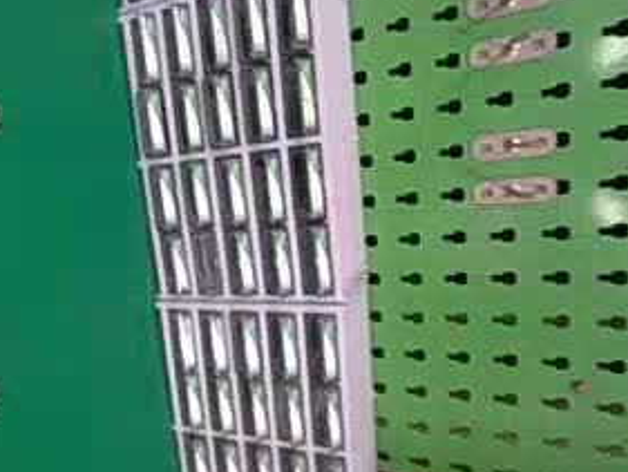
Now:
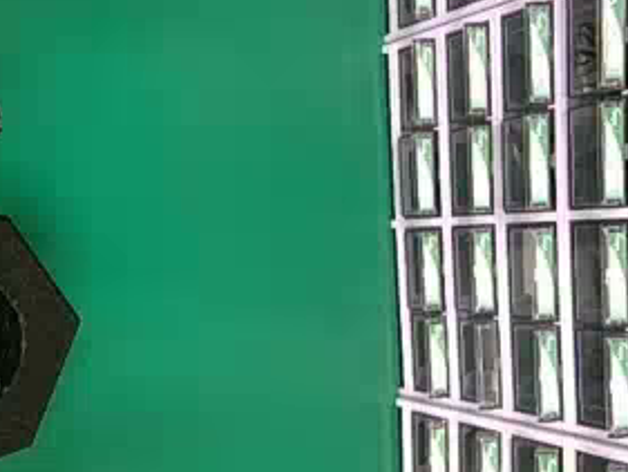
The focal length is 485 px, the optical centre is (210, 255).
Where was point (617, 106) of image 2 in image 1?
[264, 70]
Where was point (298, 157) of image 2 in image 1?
[45, 109]
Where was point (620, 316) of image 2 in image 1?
[279, 215]
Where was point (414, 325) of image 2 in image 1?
[162, 243]
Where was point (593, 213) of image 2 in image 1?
[260, 146]
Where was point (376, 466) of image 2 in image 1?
[143, 355]
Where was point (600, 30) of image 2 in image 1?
[250, 16]
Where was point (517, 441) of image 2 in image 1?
[233, 315]
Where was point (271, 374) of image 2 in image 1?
[39, 286]
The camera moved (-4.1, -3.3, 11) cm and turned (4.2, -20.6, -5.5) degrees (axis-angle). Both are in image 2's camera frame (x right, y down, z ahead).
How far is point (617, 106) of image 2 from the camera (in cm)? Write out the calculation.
Same point in image 1: (264, 70)
Lens distortion: too large to triangulate
Depth by eye ≈ 31.5 cm
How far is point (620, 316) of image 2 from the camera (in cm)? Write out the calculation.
Same point in image 1: (279, 215)
Lens distortion: too large to triangulate
Depth by eye ≈ 32.6 cm
